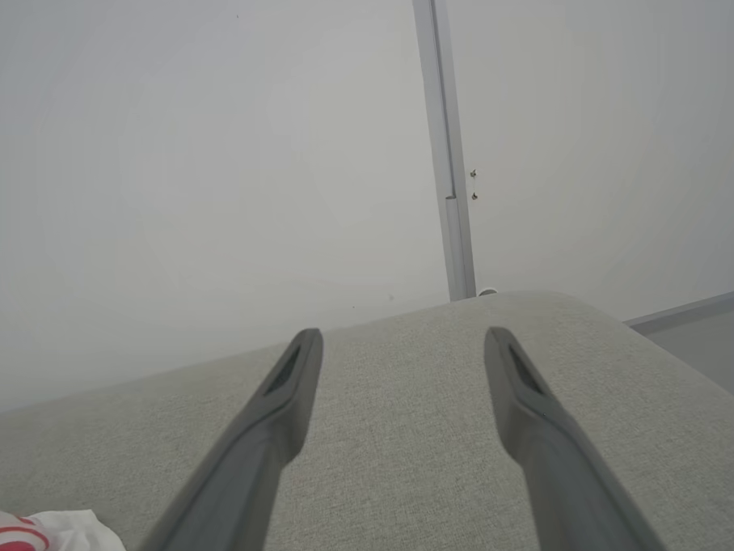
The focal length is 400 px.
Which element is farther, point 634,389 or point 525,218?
point 525,218

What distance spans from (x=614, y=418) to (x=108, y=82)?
65.6cm

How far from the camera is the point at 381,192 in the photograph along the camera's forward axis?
2.053ft

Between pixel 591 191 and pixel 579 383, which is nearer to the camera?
pixel 579 383

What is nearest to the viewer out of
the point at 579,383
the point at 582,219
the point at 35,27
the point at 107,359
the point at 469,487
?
the point at 469,487

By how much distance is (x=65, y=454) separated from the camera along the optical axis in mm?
375

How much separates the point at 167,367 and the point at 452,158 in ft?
1.870

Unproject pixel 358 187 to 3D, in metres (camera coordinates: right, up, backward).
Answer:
(-0.012, 0.135, -0.616)

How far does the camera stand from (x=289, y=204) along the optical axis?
604 mm

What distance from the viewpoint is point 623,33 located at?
26.16 inches

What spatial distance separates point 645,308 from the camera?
0.880 meters

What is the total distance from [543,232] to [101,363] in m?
0.784

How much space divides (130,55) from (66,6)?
82 mm

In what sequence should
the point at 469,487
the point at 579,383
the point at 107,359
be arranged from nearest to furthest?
the point at 469,487 → the point at 579,383 → the point at 107,359

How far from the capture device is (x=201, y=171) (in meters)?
0.567

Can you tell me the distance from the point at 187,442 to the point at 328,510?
0.155m

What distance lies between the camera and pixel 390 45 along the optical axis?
562 mm

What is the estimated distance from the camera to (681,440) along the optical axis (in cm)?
26.4

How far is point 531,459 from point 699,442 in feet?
0.928

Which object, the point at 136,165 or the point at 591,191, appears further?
the point at 591,191

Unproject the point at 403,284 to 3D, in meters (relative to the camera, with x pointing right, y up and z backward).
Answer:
(0.063, -0.015, -0.682)

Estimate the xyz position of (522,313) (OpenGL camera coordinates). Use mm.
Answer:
(186, -46, -468)

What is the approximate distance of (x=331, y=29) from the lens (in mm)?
540
